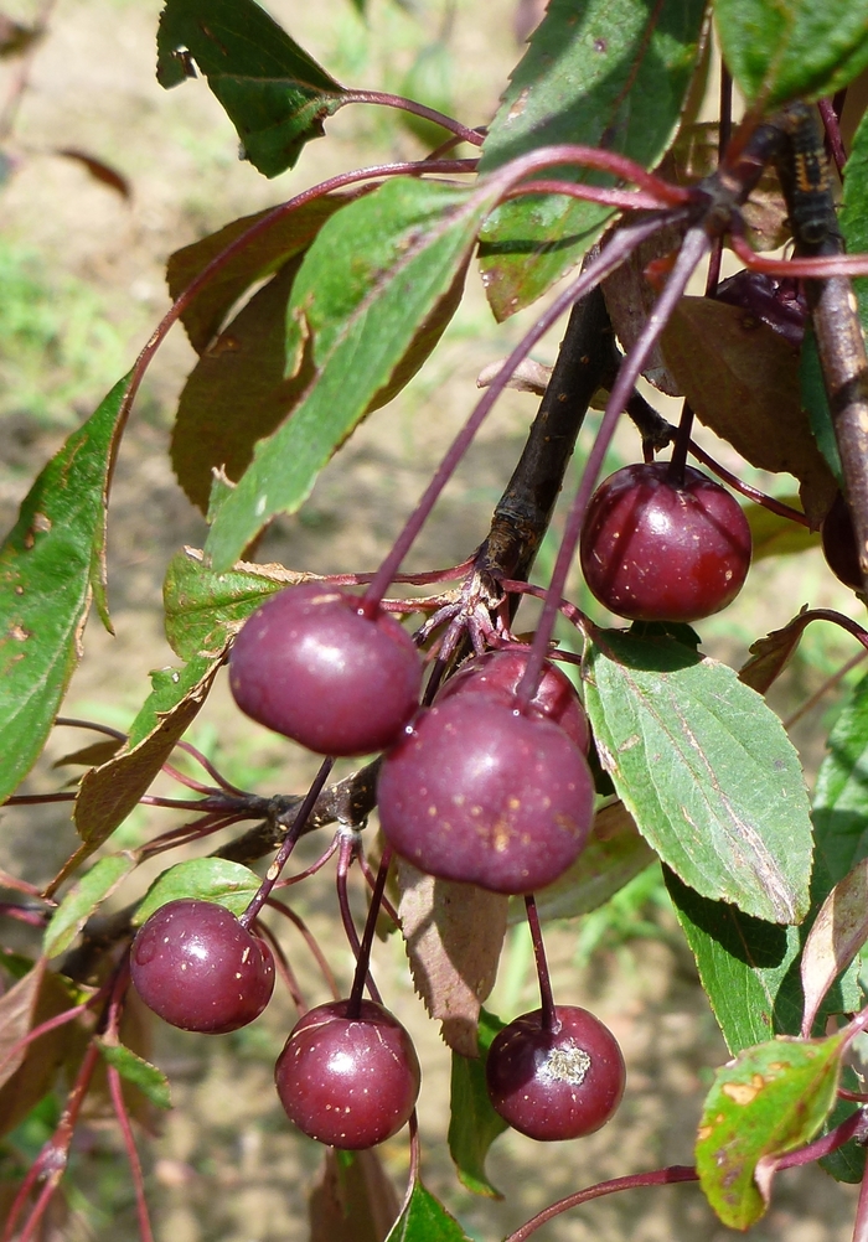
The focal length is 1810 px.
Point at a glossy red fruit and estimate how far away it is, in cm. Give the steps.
Position in the image: (487, 795)
Edges: (382, 762), (589, 827)
Size in pixels = √((589 − 382)² + (827 − 762)²) = 217 px
Physical size ≈ 1.6 cm
Depth = focal length × physical size / size in pixels = 1810 × 1.6 / 217 = 13.3 cm
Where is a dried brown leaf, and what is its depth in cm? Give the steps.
Position in the image: (749, 393)
Edges: (682, 298), (828, 507)
Size in pixels = √((828 − 682)² + (507 − 298)²) = 255 px
Physical size ≈ 2.4 cm
Depth = focal length × physical size / size in pixels = 1810 × 2.4 / 255 = 17.0 cm
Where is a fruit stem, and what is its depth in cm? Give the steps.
Position in the image: (602, 445)
Edges: (520, 705), (698, 224)
Size in pixels = √((698 − 520)² + (705 − 224)²) = 513 px
Physical size ≈ 3.8 cm
Depth = focal length × physical size / size in pixels = 1810 × 3.8 / 513 = 13.4 cm
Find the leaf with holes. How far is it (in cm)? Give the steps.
Position in the image: (354, 335)
Edges: (220, 569), (444, 185)
Size in pixels = √((444 − 220)² + (569 − 185)²) = 445 px
Physical size ≈ 3.4 cm
Depth = focal length × physical size / size in pixels = 1810 × 3.4 / 445 = 13.8 cm
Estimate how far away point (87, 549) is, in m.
0.185
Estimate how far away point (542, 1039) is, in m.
0.176
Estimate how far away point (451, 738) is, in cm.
13.1
